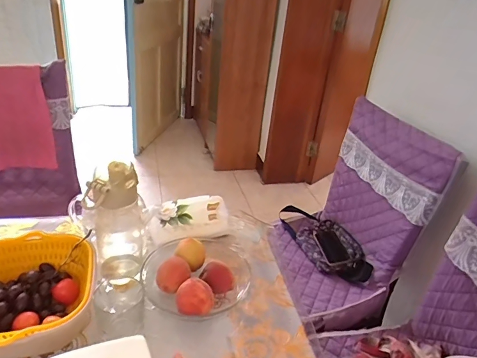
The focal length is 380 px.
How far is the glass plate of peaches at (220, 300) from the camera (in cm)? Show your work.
Edge pixels: (140, 278), (250, 278)
Real span ≈ 19.7 cm
Span in the image = 250 - 140 = 110 px
Depth = focal length * real span / span in the image = 380 * 19.7 / 110 = 68.1 cm
